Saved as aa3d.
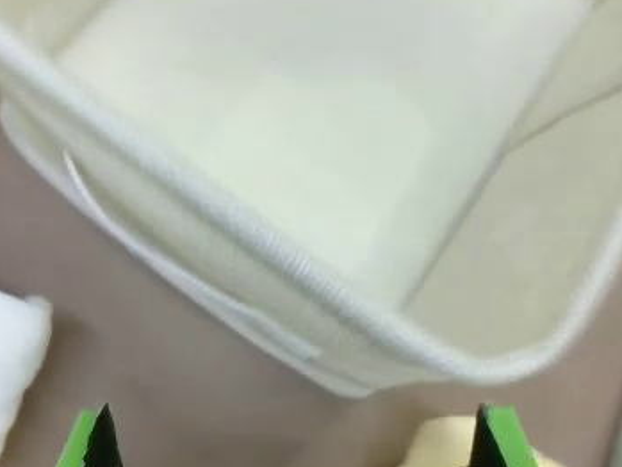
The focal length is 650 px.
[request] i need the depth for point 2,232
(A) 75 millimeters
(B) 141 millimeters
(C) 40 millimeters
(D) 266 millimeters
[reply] D
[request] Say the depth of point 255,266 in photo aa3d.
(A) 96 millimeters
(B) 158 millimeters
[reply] B
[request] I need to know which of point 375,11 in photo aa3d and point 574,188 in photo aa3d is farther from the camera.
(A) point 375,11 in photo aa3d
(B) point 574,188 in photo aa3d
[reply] A
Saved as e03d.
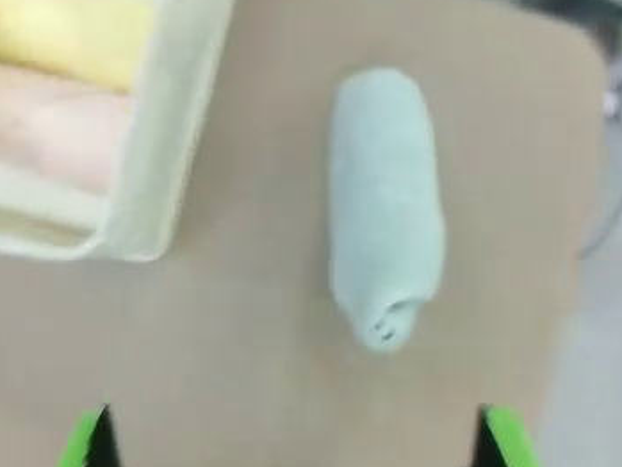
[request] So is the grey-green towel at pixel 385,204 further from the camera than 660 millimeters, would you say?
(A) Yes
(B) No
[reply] B
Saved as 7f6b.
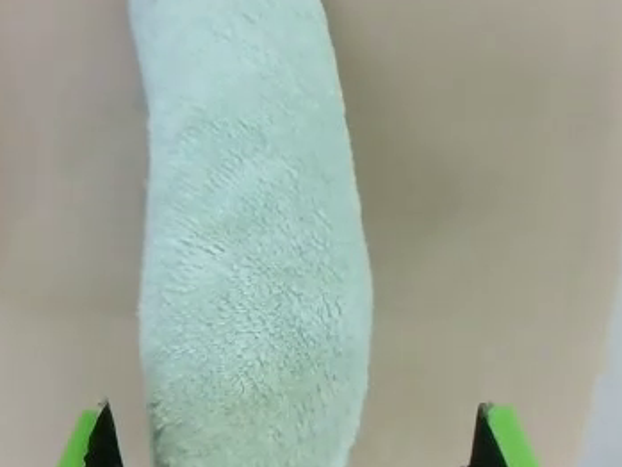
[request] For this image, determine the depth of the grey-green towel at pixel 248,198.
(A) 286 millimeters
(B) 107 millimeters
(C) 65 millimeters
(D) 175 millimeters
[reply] D
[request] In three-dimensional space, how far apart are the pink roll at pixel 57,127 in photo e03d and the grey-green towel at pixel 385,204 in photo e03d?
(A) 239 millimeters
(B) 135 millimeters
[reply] A
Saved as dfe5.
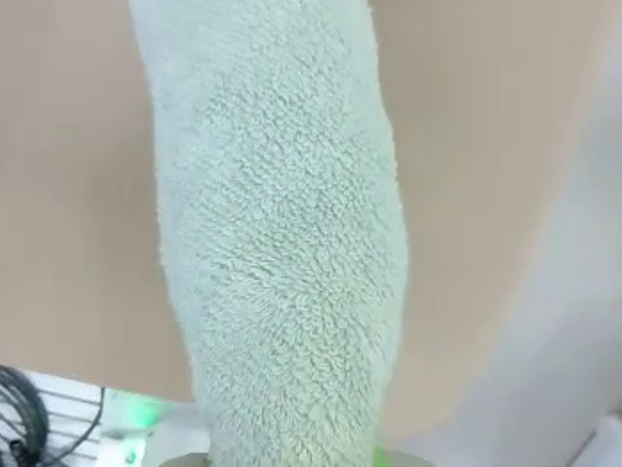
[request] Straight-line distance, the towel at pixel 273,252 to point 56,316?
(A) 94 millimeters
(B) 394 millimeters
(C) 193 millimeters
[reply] B
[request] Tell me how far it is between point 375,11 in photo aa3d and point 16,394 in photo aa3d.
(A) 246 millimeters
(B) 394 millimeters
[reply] A
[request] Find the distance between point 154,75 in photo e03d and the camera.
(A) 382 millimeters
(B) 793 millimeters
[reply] A
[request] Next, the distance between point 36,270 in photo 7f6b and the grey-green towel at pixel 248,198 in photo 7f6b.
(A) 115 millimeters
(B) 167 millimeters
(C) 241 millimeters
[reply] B
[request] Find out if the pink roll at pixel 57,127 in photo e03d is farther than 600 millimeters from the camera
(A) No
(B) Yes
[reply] A
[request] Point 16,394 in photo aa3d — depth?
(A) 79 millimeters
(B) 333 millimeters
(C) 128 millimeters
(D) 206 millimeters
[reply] D
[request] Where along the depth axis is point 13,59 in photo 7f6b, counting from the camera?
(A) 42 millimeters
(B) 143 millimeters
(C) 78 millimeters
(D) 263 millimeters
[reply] D
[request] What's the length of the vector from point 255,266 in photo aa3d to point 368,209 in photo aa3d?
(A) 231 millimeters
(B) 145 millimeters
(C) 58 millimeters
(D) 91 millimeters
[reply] B
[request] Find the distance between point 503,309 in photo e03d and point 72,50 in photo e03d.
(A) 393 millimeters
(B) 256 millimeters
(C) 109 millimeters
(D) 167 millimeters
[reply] A
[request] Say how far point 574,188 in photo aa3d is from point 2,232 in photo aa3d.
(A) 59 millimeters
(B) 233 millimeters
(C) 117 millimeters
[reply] B
